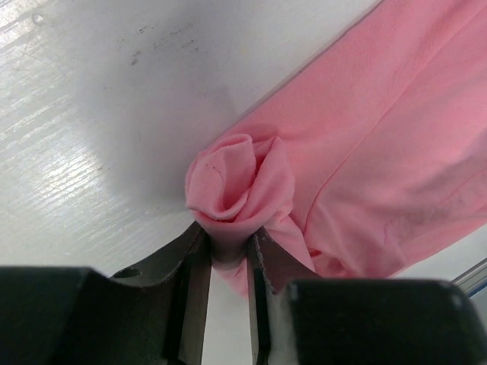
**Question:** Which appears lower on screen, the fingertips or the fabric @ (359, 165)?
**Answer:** The fingertips

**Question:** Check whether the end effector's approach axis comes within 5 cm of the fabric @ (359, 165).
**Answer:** No

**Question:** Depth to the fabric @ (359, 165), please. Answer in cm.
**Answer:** About 18 cm

